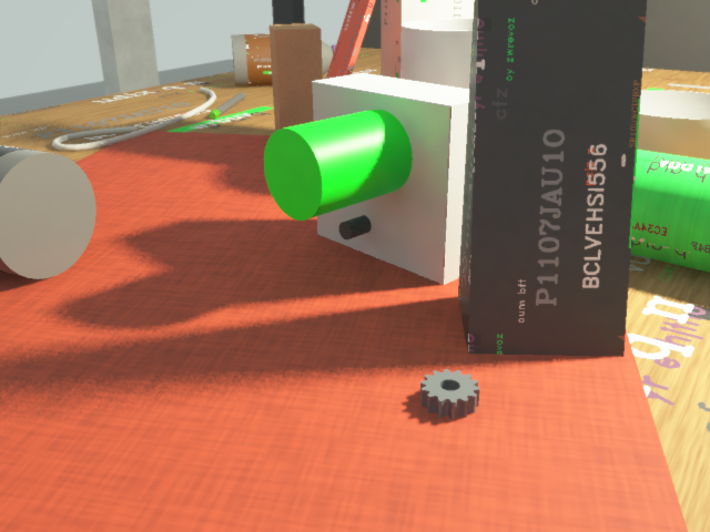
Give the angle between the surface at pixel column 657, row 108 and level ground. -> approx. 72°
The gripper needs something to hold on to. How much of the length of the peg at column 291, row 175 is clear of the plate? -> approx. 2.2 inches
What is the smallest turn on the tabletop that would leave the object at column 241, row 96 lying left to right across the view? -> approx. 83°
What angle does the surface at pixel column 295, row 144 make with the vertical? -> approx. 0°
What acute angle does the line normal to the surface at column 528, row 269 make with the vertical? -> approx. 75°
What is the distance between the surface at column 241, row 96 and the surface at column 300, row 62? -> approx. 8.8 inches
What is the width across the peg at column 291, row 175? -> approx. 1.6 inches
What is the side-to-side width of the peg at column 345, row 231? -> approx. 0.4 inches
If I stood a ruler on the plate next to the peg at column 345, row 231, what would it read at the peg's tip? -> approx. 0.6 inches
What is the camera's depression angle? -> approx. 24°
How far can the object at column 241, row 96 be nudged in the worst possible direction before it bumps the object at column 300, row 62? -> approx. 3.9 inches
